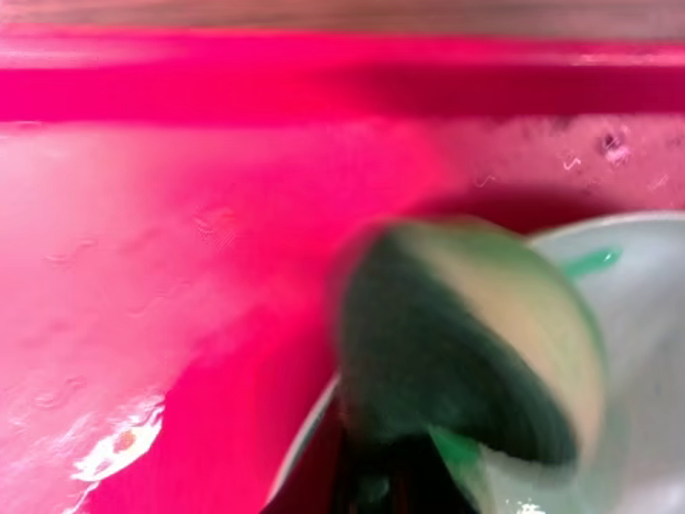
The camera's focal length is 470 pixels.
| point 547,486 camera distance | 13.9cm |
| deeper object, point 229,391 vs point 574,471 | point 574,471 |
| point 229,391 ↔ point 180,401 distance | 1.2cm |
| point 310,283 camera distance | 11.3cm |
